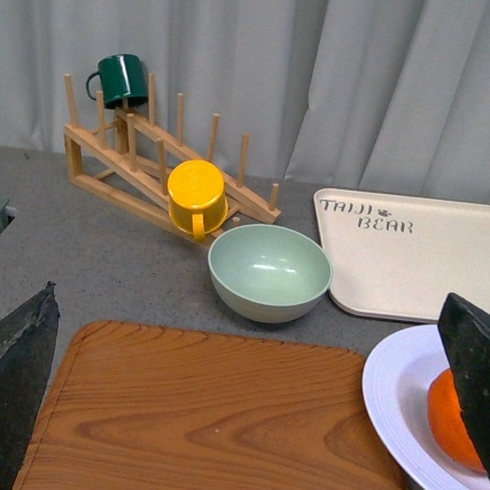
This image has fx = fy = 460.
Q1. How much approach distance remains between the fingertips and the plate @ 405,362?
A1. About 233 millimetres

Q2. State the up/down offset of the plate @ 405,362 from the gripper's pointing line in the gripper's frame.
A2. 268 millimetres down

Q3. Could you tell me how far to the left or right the plate @ 405,362 is from the fingers?
A3. 185 millimetres to the right

